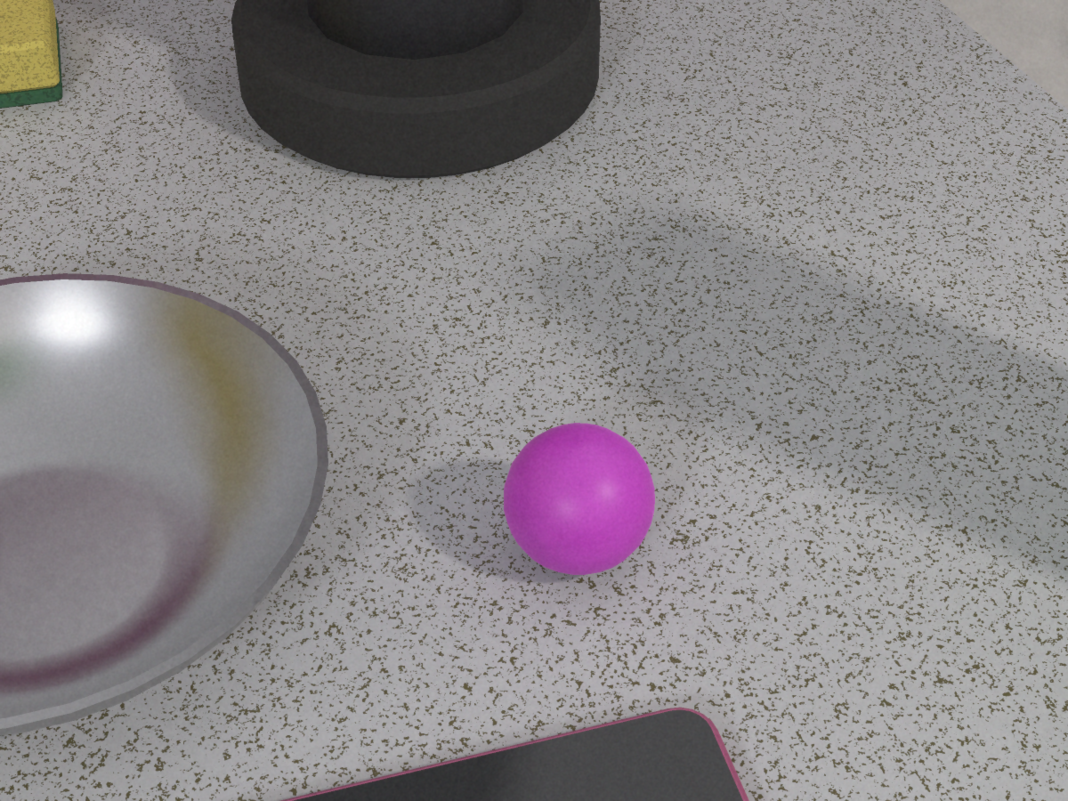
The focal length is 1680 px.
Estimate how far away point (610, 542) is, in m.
0.457
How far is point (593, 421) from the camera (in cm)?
52.7
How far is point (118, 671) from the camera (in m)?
0.445
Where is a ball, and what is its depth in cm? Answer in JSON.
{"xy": [578, 498], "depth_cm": 45.2}
